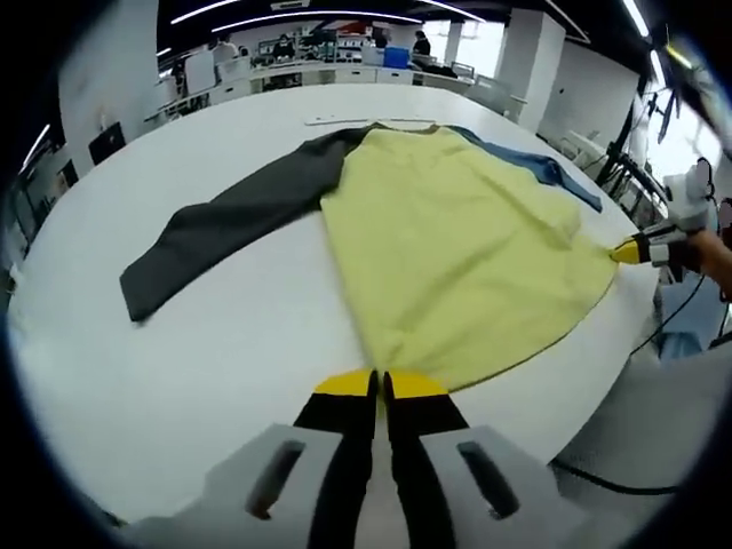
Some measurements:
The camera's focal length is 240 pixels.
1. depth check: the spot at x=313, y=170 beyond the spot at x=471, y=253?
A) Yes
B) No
A
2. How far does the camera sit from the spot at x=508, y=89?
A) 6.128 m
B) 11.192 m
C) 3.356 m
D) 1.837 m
D
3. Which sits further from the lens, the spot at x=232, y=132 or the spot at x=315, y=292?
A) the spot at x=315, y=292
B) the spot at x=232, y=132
B
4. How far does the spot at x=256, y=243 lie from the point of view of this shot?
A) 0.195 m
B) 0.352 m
A
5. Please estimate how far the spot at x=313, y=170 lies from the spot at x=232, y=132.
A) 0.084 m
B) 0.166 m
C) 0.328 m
C
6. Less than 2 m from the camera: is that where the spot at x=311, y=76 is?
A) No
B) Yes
A
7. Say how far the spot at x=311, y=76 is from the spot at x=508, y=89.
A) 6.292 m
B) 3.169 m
B
